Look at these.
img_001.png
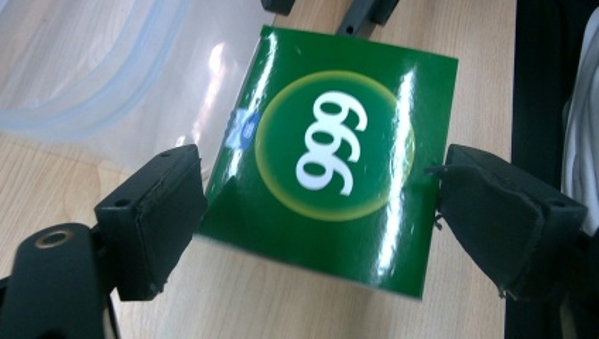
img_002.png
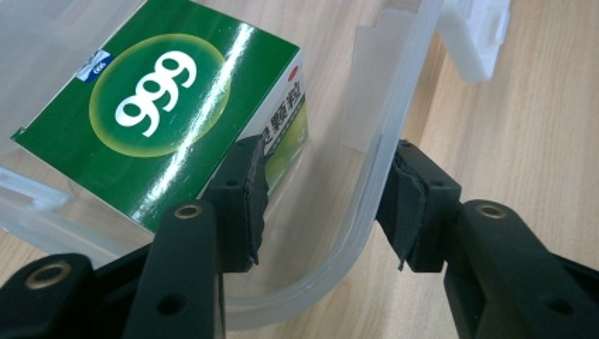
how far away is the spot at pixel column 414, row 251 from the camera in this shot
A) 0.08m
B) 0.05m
A
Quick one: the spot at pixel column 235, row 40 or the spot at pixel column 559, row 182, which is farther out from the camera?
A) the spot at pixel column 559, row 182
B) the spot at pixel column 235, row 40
A
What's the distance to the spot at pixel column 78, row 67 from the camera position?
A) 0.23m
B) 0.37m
A
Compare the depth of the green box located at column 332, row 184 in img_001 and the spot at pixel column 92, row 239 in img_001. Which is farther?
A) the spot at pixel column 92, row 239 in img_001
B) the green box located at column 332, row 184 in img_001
B
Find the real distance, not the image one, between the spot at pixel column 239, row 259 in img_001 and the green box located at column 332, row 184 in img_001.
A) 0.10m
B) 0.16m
A
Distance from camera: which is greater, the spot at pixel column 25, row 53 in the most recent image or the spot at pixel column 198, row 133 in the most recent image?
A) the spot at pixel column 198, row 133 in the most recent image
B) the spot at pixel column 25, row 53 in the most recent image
B
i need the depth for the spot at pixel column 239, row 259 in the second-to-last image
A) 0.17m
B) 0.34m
A
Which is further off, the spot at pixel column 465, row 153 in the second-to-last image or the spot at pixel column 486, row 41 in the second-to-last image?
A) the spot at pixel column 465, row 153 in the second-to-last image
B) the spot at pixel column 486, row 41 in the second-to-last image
B
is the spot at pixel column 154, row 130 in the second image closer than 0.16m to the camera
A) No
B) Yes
B
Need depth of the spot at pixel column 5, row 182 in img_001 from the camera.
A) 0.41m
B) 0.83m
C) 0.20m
C
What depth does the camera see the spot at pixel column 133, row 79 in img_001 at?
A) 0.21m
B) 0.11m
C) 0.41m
A
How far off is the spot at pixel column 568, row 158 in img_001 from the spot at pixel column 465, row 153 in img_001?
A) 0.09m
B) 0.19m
B
